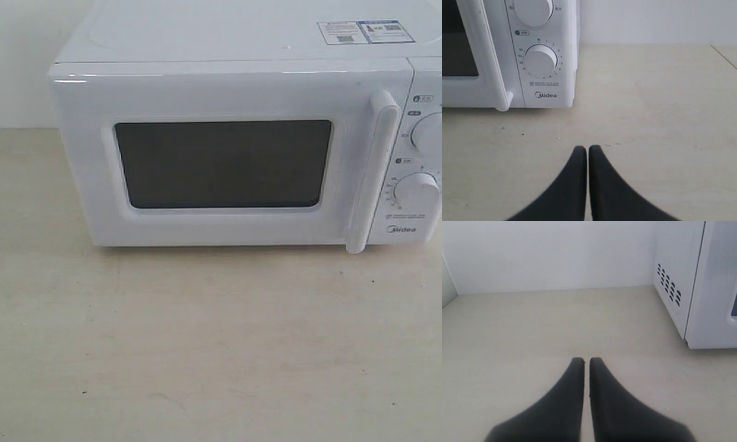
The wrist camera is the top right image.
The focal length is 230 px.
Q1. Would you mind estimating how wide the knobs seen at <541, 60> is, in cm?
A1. 4 centimetres

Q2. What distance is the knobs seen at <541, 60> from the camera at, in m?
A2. 0.32 metres

